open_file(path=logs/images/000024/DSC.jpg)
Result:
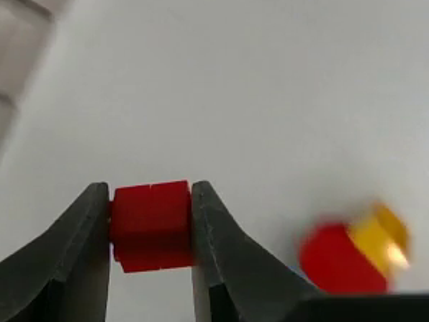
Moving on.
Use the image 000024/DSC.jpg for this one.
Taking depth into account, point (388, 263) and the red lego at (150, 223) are 26 centimeters apart.
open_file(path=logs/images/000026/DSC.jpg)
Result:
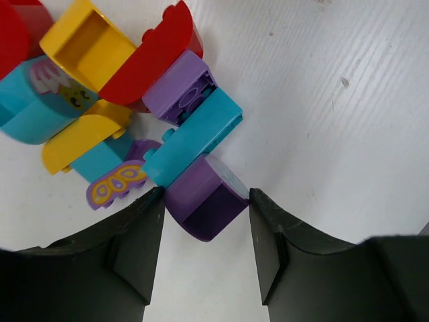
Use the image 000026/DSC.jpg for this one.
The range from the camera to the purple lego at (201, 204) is 14 centimeters.
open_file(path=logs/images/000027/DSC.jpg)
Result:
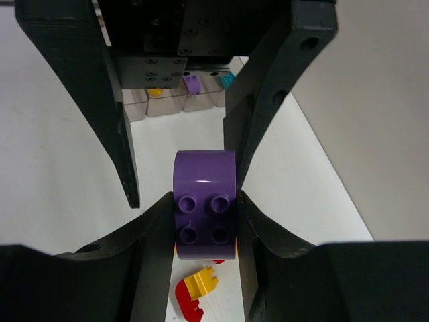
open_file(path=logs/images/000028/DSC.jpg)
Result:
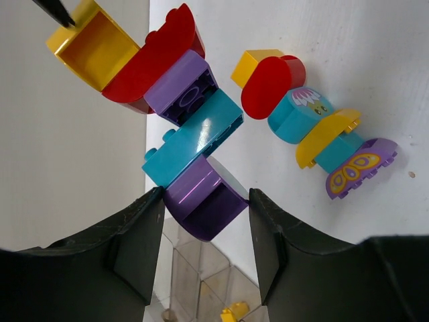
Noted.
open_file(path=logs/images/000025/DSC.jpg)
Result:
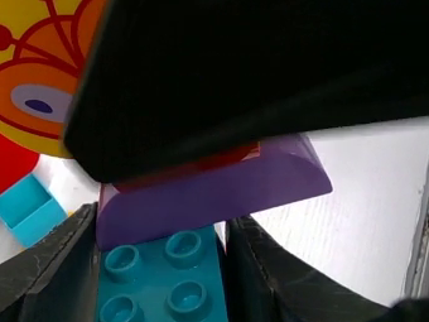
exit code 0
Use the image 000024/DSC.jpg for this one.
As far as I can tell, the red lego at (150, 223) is 13 centimeters from the camera.
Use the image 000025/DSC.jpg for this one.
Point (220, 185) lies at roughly 12 centimeters from the camera.
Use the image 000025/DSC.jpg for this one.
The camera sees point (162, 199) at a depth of 12 centimeters.
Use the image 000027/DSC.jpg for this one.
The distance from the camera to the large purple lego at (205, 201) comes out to 13 centimeters.
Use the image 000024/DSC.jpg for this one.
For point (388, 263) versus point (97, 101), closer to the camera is point (388, 263).
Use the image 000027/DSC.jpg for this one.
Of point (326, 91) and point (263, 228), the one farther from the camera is point (326, 91).
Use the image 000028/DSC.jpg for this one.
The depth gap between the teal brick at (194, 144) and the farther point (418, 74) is 5 centimeters.
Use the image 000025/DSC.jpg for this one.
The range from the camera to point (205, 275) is 12 centimeters.
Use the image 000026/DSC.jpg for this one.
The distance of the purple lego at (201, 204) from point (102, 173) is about 8 centimeters.
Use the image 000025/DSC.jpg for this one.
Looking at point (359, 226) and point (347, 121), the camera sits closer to point (347, 121).
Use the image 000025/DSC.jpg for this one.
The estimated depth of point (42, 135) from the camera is 9 centimeters.
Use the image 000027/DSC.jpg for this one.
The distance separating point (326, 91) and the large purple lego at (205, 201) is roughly 57 centimeters.
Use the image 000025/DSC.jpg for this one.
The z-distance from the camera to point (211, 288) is 11 centimeters.
